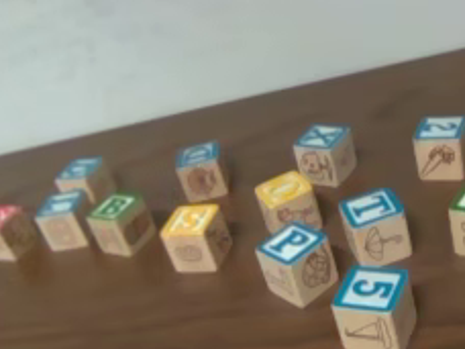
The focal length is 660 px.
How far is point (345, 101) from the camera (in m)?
0.561
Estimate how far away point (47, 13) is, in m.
0.581
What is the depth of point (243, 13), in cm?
57.7
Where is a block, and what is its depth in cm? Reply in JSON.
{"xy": [372, 301], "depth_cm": 30.3}
